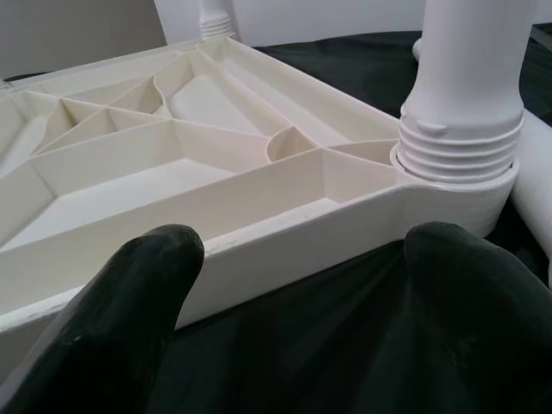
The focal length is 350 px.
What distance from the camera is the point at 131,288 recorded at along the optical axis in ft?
0.22

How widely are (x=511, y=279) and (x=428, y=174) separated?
88 mm

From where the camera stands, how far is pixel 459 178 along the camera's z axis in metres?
0.14

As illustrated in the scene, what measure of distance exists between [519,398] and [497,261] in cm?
2.4

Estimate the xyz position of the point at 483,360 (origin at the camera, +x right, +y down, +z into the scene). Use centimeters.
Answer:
(3.9, 3.0, 6.6)

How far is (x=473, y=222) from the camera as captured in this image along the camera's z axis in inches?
5.91

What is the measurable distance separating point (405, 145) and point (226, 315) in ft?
0.34

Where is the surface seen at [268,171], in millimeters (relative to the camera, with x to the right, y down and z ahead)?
(-3, -15, 162)

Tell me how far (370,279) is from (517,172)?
7.5 cm

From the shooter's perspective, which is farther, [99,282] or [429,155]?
[429,155]

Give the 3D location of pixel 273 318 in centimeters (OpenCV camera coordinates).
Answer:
(-0.1, 4.6, 14.0)

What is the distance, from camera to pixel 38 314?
11.4cm

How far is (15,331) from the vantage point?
0.376ft

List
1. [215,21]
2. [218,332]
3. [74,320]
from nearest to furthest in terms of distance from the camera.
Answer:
[74,320], [218,332], [215,21]

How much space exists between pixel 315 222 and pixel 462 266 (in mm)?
66

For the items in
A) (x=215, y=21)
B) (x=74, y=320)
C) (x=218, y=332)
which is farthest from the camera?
(x=215, y=21)

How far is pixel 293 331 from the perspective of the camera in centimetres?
13.5

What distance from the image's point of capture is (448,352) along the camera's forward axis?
80mm

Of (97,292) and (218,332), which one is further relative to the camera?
(218,332)

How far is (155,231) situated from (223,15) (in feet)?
1.42

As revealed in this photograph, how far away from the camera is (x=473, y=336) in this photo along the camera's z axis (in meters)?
0.07

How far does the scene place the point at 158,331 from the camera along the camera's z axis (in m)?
0.07

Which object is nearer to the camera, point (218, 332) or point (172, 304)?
point (172, 304)
